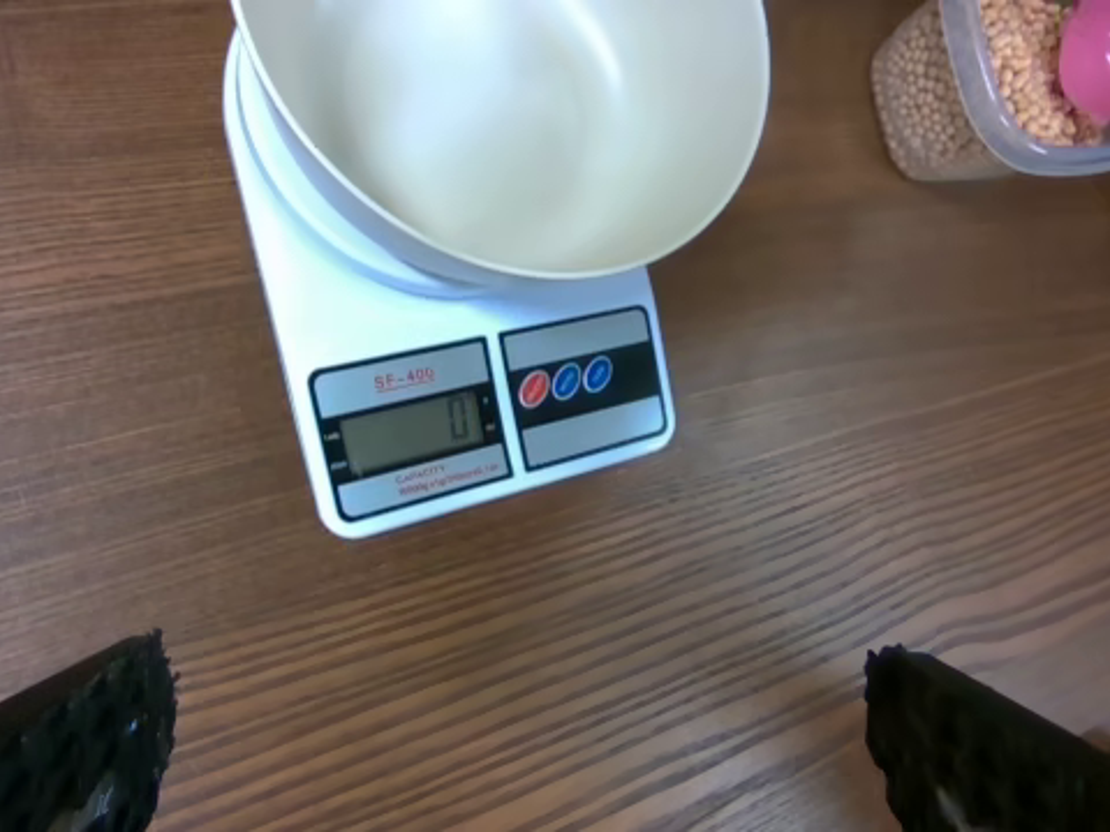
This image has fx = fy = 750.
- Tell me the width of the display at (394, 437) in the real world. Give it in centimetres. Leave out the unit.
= 2
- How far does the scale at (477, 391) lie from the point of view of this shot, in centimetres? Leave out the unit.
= 29
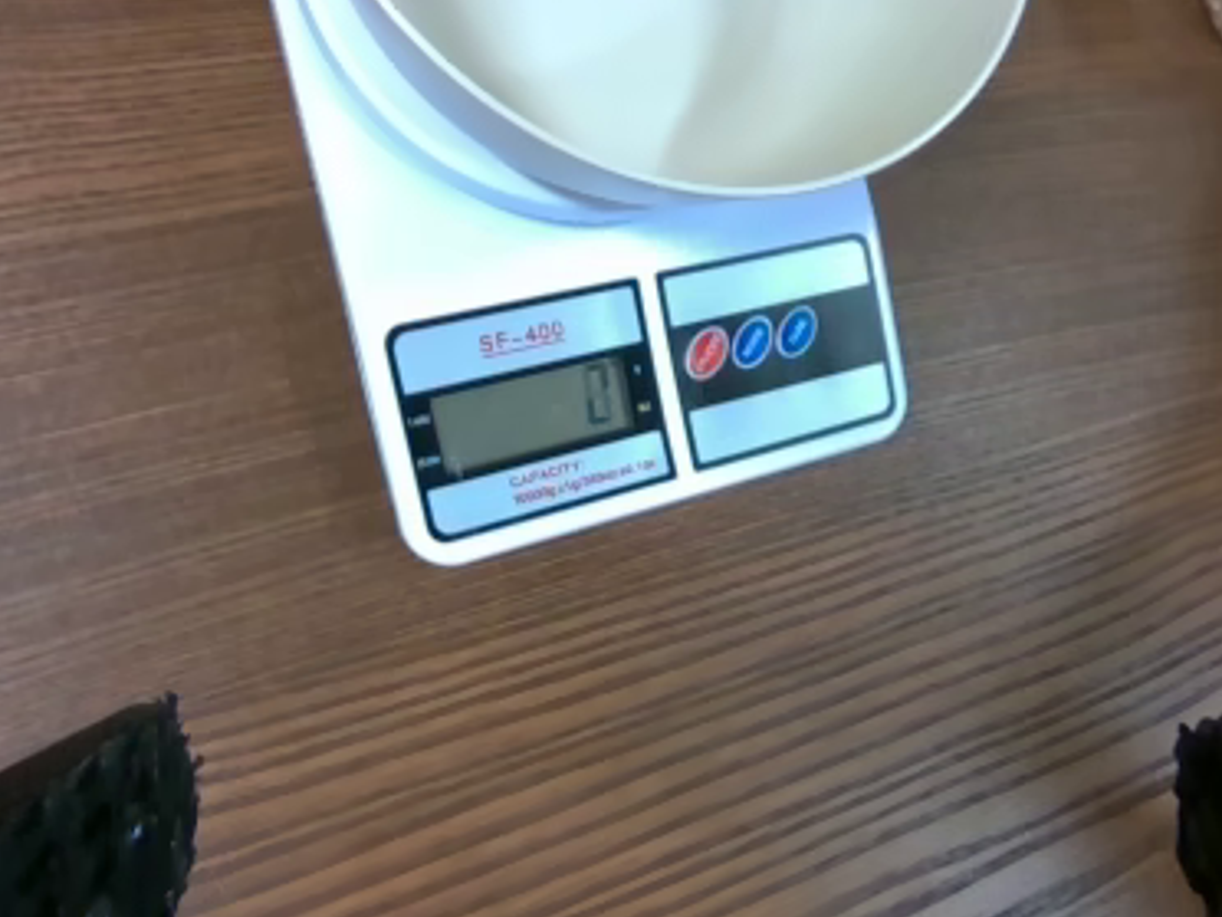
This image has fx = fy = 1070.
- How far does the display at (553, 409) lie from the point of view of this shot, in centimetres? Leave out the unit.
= 28
